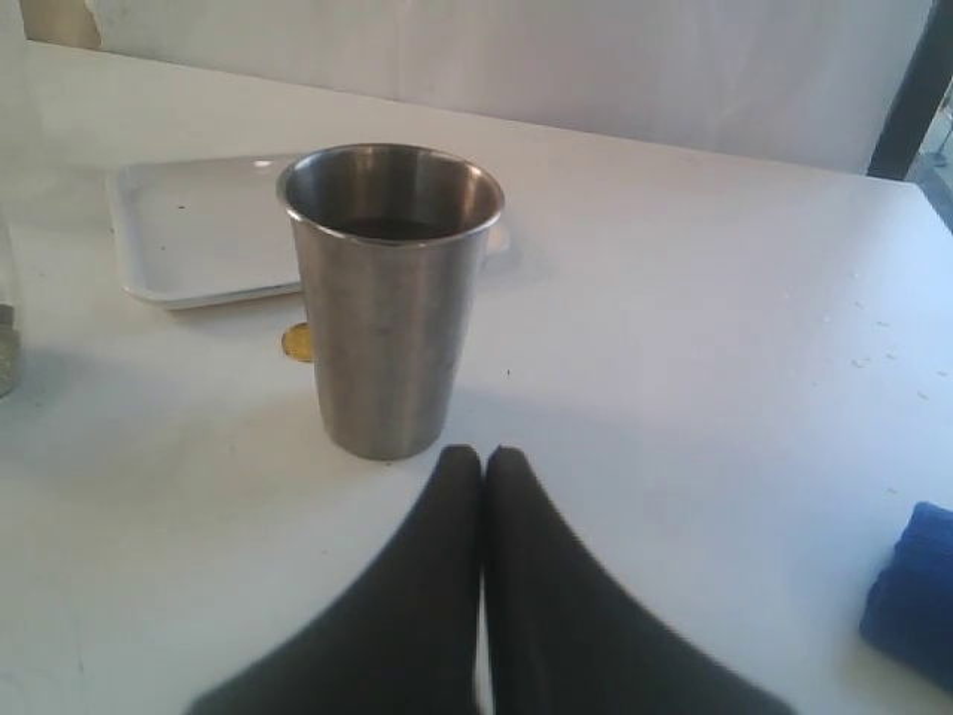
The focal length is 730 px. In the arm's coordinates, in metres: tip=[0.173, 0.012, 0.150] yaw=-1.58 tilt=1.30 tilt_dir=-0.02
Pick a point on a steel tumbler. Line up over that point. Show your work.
Steel tumbler: at (390, 298)
Where the gripper would land: below the picture
Offset right in the picture ≈ -0.028 m
Offset up in the picture ≈ 0.146 m
Picture right, in the arm's axes = (cos(yaw), sin(yaw)) = (cos(-1.58), sin(-1.58)) = (-0.009, -1.000)
Picture up, in the arm's axes = (-sin(yaw), cos(yaw)) = (1.000, -0.009)
Move = offset right × picture right + offset up × picture up = -0.028 × (-0.009, -1.000) + 0.146 × (1.000, -0.009) = (0.146, 0.027) m
Target = tip + move = (0.173, 0.012) + (0.146, 0.027) = (0.319, 0.039) m
Length of the move = √(0.146² + 0.027²) = 0.148 m
Lined up before the move (within 0.02 m)? 0.148 ≥ 0.02, so no
